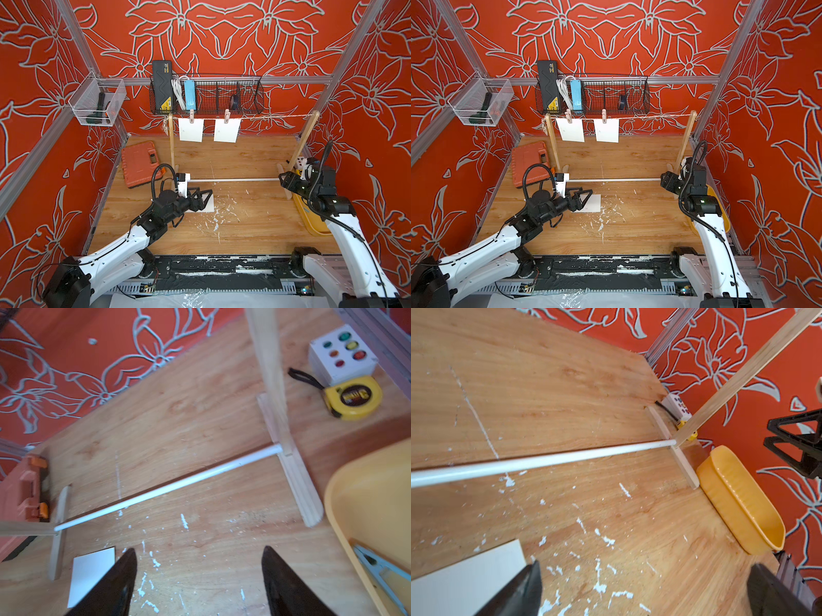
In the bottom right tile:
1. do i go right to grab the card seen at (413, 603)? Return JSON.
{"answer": false}
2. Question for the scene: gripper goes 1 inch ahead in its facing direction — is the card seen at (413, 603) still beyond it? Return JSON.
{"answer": true}
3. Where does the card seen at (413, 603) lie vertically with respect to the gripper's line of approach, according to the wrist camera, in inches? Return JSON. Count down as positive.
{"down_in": 3.8}
